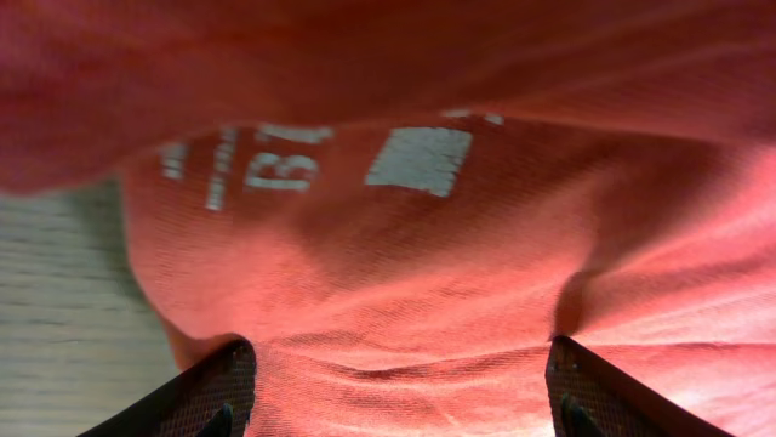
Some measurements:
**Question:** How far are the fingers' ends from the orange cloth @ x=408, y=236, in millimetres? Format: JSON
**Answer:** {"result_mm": 34}

